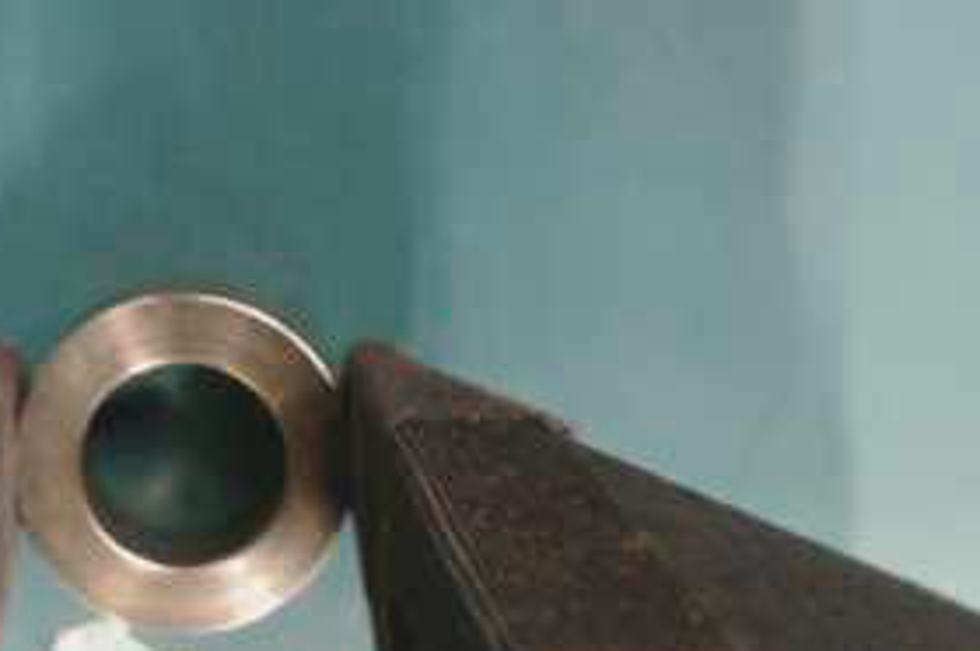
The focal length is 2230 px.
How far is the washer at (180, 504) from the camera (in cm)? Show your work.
True span ≈ 2.6 cm
Endpoints: (180, 295), (180, 631)
Span in pixels = 631 - 295 = 336 px
Depth = focal length × true span / span in pixels = 2230 × 2.6 / 336 = 17.3 cm
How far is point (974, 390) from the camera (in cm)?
16.9
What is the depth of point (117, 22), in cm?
16.5
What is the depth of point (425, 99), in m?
0.166
